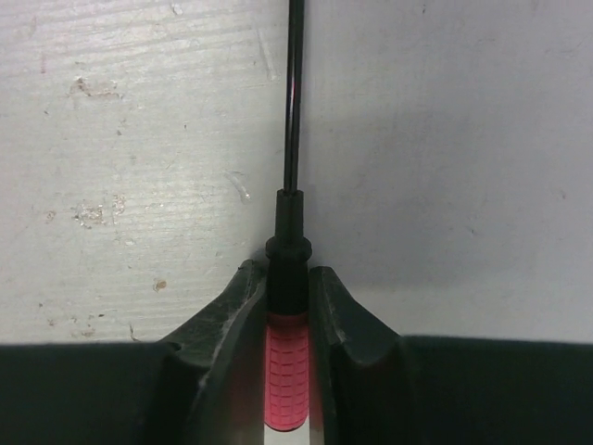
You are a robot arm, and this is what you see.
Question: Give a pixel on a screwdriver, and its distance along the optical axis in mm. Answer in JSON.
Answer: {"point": [287, 362], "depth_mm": 142}

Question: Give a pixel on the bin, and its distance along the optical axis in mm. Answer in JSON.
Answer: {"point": null, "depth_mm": null}

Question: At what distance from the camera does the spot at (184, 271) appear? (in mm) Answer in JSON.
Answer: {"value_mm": 151}

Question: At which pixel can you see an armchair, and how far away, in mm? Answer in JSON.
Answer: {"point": null, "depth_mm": null}

